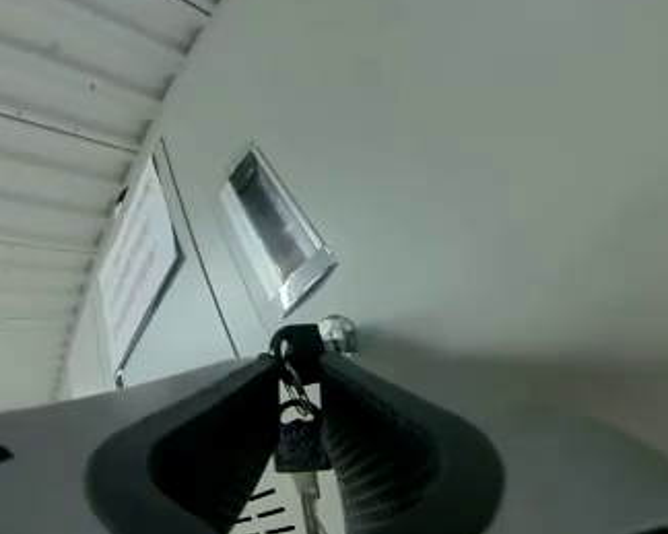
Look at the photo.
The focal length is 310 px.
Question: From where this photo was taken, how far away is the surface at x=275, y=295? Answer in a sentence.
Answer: The surface at x=275, y=295 appears at a camera distance of 6.4 inches.

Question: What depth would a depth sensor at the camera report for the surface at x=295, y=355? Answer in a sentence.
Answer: The distance between the lens and the surface at x=295, y=355 is 4.7 inches.

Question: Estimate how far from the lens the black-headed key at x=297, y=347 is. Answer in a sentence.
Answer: The black-headed key at x=297, y=347 sits 4.7 inches from the camera.

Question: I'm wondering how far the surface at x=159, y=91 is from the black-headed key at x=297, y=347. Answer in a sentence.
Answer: From the black-headed key at x=297, y=347 to the surface at x=159, y=91 it is 57.5 inches.

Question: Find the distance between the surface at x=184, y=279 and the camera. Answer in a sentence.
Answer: The estimated depth of the surface at x=184, y=279 from the camera is 8.8 inches.

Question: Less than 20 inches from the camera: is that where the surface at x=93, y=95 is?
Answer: no

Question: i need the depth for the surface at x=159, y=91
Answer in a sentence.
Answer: The camera depth at the surface at x=159, y=91 is 43.2 inches.

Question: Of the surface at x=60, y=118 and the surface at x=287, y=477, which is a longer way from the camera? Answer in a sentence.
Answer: Between the surface at x=287, y=477 and the surface at x=60, y=118, the one that lies farther from the camera is the surface at x=60, y=118.

